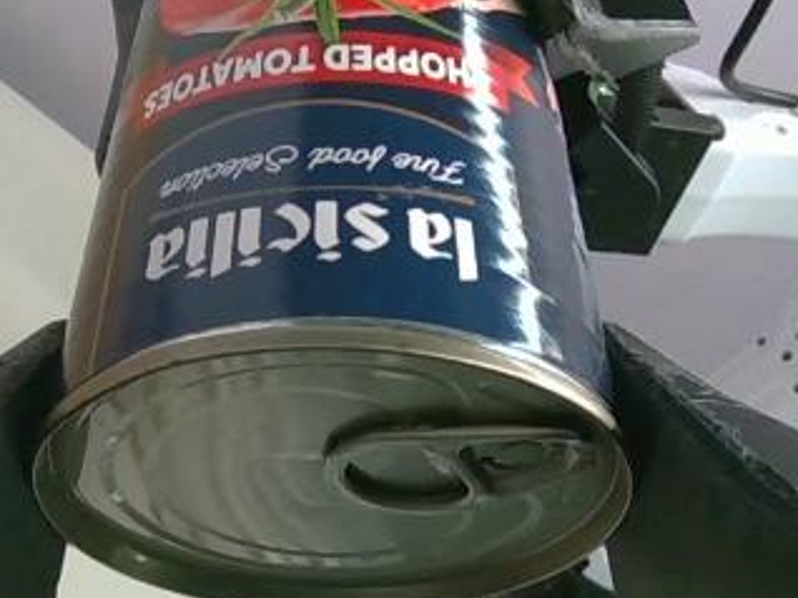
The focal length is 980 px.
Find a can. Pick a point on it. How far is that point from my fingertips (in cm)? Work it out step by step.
Where the fingertips would meet: pixel (334, 353), depth ≈ 14.9 cm
Can: pixel (337, 368), depth ≈ 10.1 cm
Forward = object depth - fingertip depth = 10.1 - 14.9 = -4.8 cm
Right of the fingertips ≈ 0.1 cm
Down from the fingertips ≈ -0.4 cm
Straight-line distance = √(forward² + right² + down²) = √((-4.8)² + 0.1² + (-0.4)²) = 4.8 cm
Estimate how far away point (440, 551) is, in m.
0.129
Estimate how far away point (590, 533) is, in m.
0.125
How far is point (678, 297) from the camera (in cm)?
83.4
